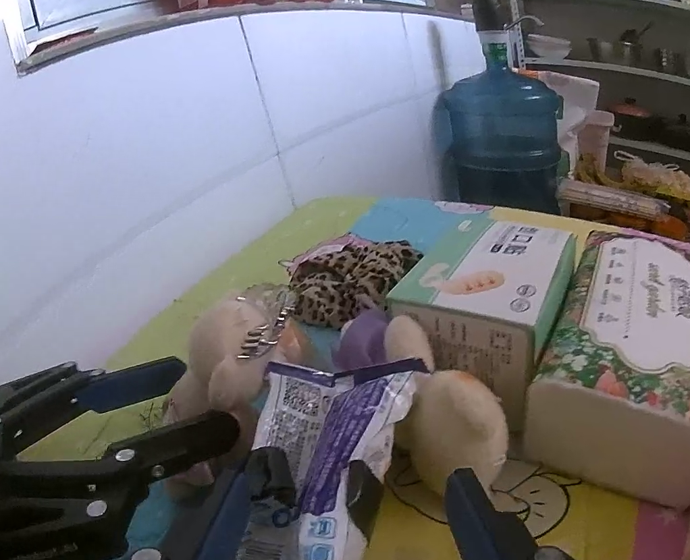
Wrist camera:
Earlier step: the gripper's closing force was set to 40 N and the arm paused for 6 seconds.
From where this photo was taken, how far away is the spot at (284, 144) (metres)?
0.507m
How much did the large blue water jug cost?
I can't tell the jug's price from the photo.
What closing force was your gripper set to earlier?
The closing force was set to 40 N.
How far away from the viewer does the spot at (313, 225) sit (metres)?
0.445m
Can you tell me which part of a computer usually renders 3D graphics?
The graphics card (GPU)
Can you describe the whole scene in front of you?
I see a table with a colourful cartoon-patterned cover, holding plush toys, a leopard-print item, a green and white box and a floral tissue pack. Black gripper parts reach in from the lower edge around a shiny packet. Behind the table are a white tiled wall, a large blue water jug and shelves with kitchenware.
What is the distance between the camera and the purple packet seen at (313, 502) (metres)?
0.103m
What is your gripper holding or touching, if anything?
A purple and white packet
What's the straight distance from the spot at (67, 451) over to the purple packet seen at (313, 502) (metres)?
0.232m
